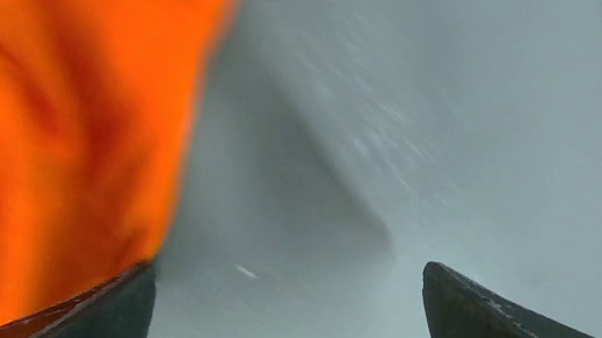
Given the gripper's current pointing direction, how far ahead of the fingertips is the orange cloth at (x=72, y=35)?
The approach-axis offset between the TCP and the orange cloth at (x=72, y=35) is 32 mm.
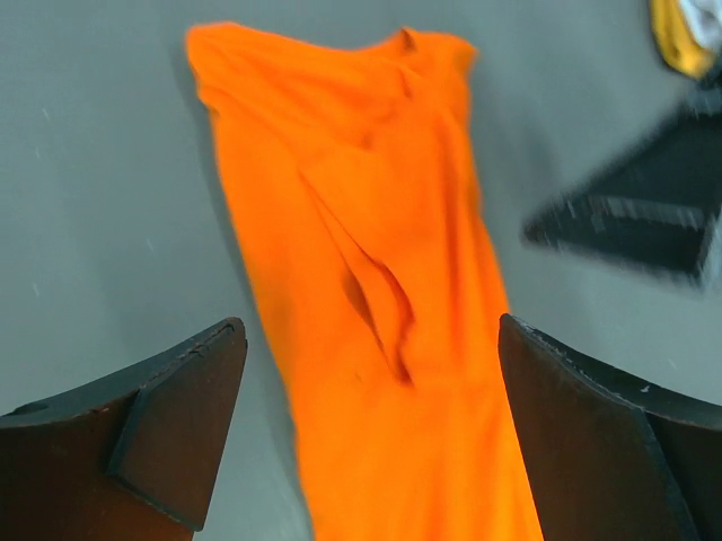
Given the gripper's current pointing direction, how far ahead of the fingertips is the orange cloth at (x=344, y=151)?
The approach-axis offset between the TCP and the orange cloth at (x=344, y=151) is 133 mm.
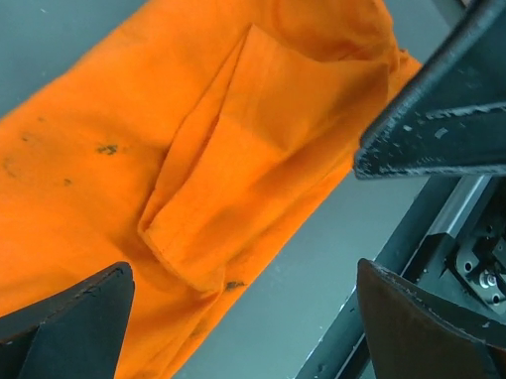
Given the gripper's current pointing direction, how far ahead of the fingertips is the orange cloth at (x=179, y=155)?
The approach-axis offset between the TCP and the orange cloth at (x=179, y=155) is 79 mm.
